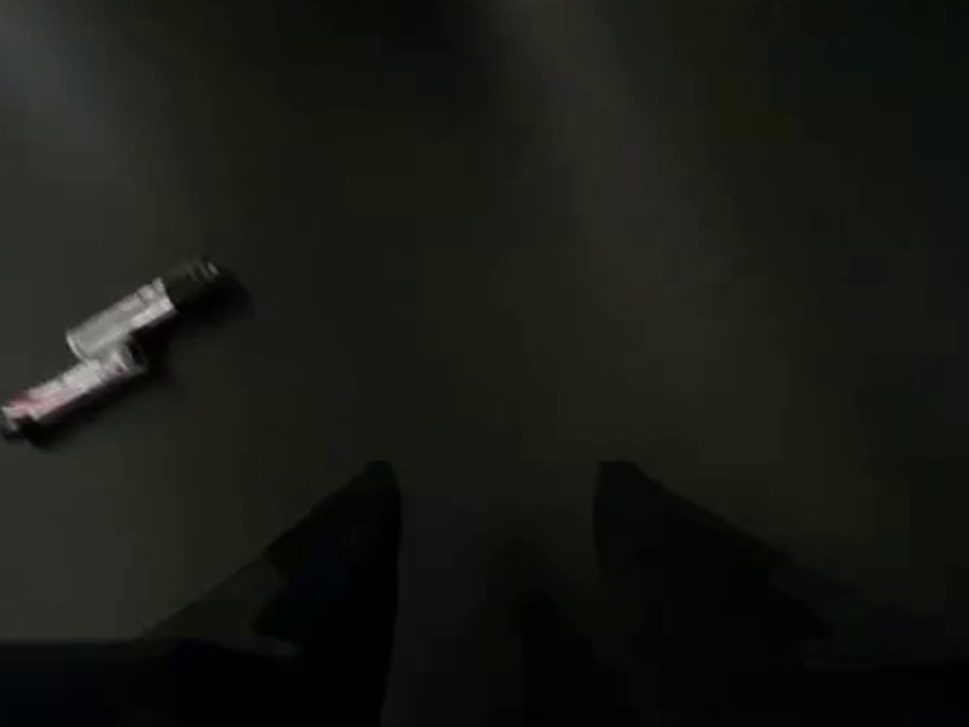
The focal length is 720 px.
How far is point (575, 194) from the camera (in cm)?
15.5
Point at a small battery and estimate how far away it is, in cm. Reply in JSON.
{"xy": [31, 415], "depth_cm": 18.1}
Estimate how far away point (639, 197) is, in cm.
14.9
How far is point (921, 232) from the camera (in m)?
0.128
